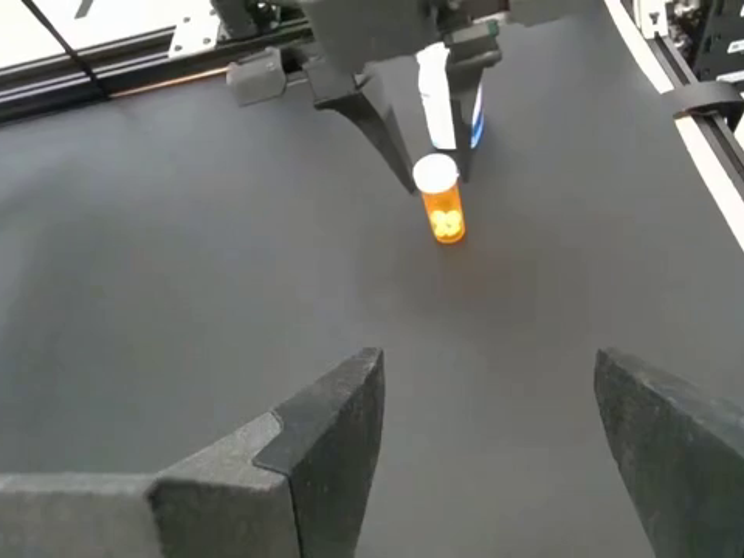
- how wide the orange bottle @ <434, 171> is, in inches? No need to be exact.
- 1 inch.
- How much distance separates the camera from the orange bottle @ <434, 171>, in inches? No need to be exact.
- 12 inches.
